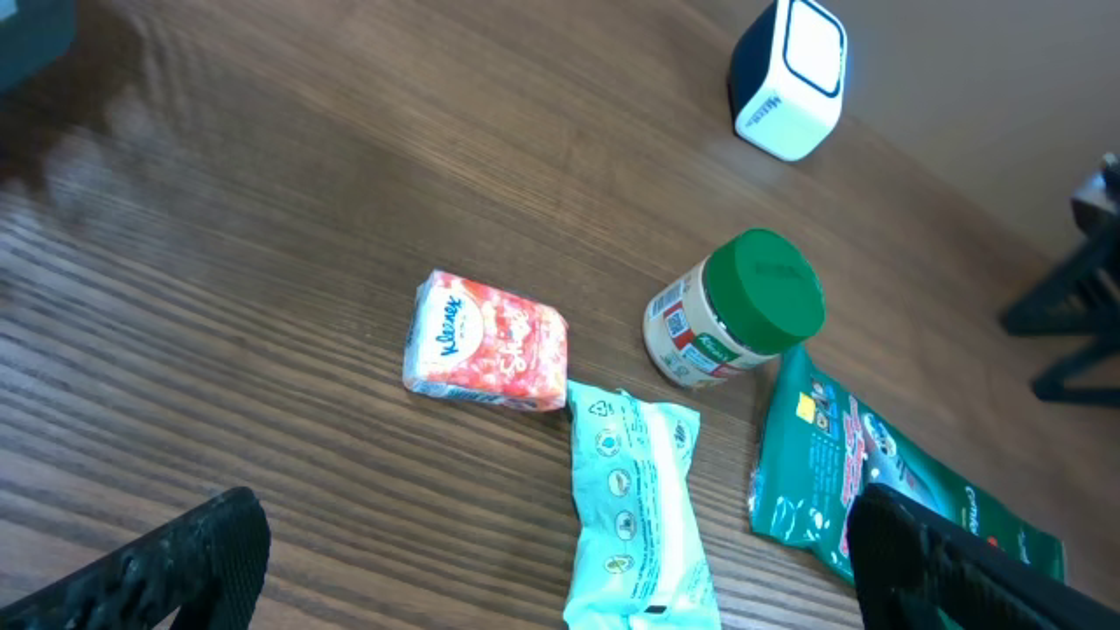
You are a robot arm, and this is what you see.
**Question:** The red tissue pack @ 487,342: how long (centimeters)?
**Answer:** My estimate is 7.4 centimeters.

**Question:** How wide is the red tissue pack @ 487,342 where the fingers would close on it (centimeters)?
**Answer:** 5.2 centimeters, roughly.

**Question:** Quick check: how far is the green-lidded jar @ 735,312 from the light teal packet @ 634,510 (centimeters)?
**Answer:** The distance is about 11.0 centimeters.

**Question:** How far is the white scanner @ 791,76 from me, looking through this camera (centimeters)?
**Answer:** It's roughly 48.5 centimeters from the lens.

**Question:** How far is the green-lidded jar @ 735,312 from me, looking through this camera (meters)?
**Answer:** About 0.287 meters from the camera.

